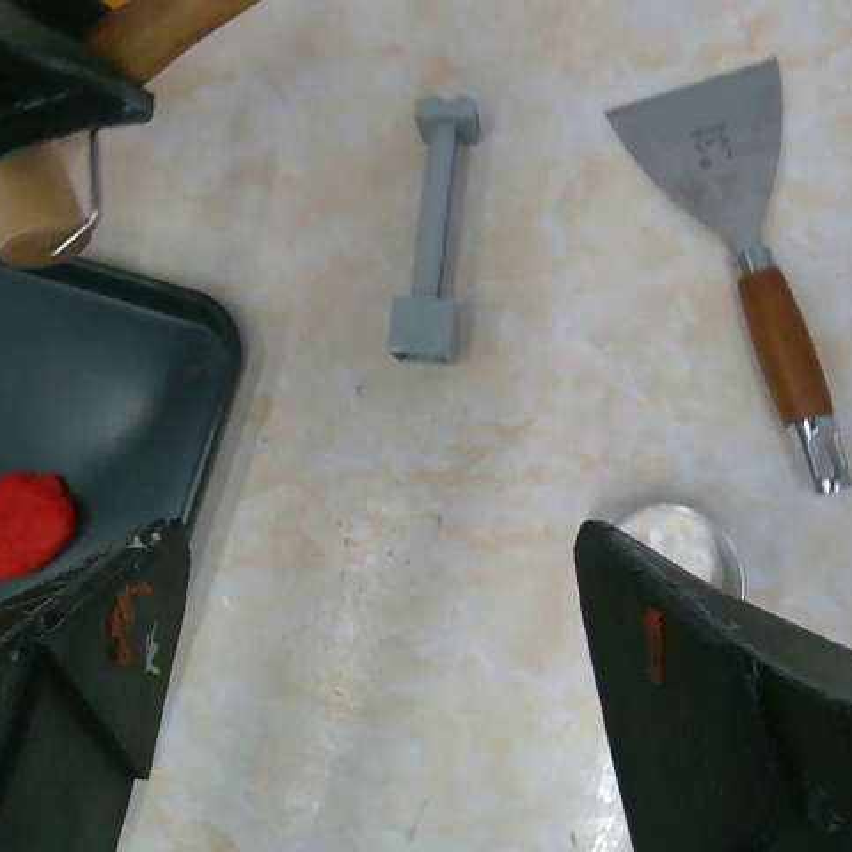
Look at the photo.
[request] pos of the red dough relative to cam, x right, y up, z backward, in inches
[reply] [-8.4, -2.1, -17.2]
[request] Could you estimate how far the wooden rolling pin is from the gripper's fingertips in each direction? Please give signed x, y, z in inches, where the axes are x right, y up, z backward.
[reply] [-3.8, 6.7, -5.9]
